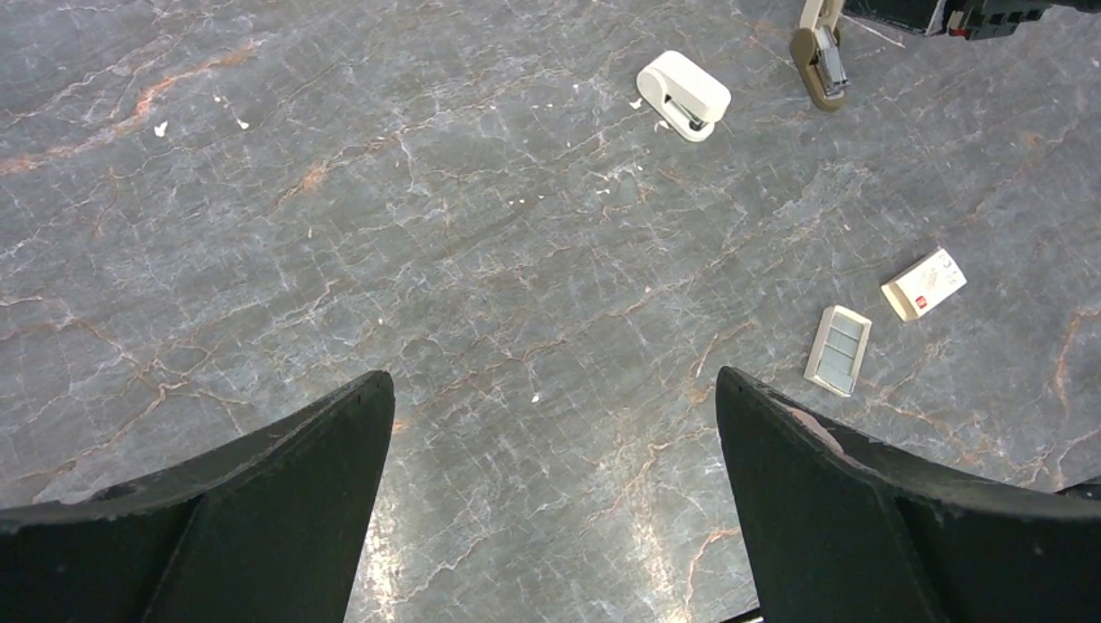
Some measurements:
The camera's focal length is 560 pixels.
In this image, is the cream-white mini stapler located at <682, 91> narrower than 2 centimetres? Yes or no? no
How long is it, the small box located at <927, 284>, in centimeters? approx. 5.6 centimetres
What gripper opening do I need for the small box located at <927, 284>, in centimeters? approx. 3.2 centimetres
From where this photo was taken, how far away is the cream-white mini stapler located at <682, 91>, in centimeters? approx. 38.4 centimetres
